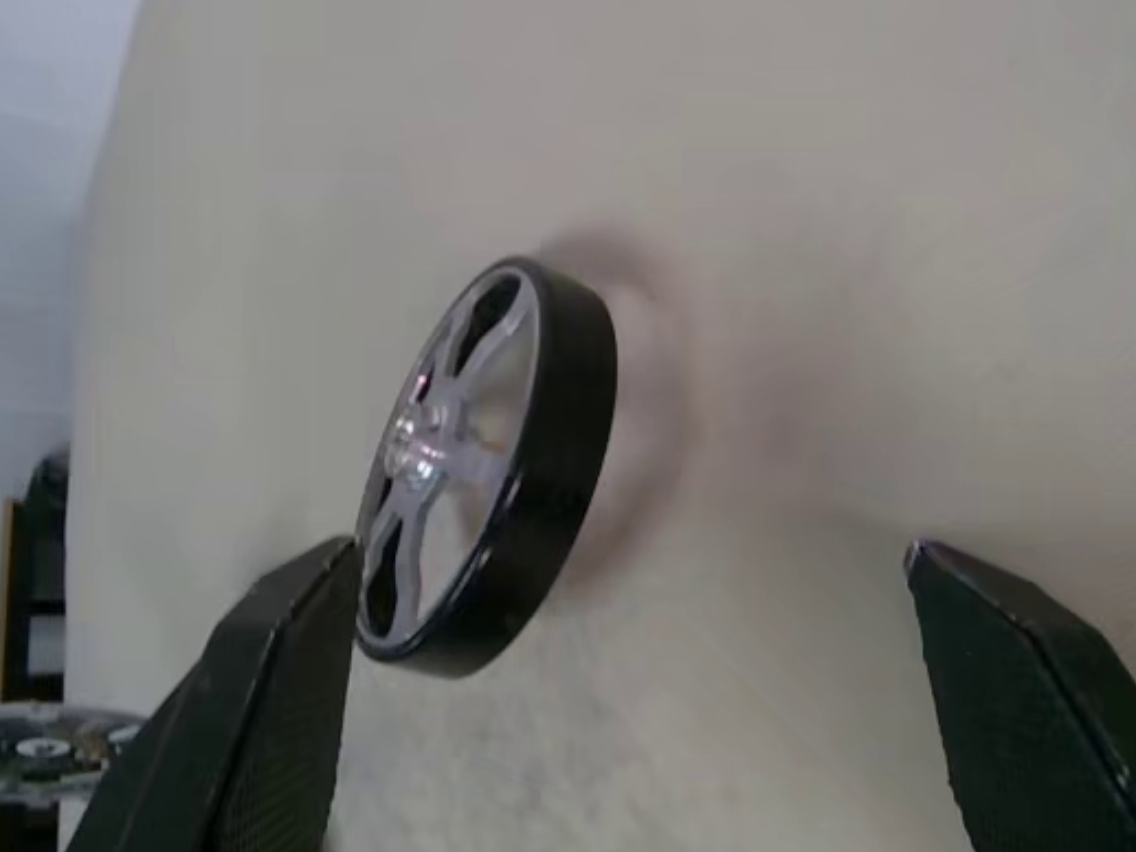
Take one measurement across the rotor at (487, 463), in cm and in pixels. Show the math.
Physical span ~ 6.6 cm
Endpoints: (420, 668), (552, 270)
Apparent span = sqrt((552 - 420)**2 + (668 - 270)**2) = 419 px
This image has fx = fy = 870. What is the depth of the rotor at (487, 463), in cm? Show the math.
Distance = focal length * physical span / apparent span = 870 * 6.6 / 419 = 13.7 cm
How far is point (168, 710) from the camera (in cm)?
7.2
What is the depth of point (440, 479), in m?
0.149
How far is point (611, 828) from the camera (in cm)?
14.4
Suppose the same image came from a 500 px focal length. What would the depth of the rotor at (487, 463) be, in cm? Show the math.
Distance = focal length * physical span / apparent span = 500 * 6.6 / 419 = 7.9 cm
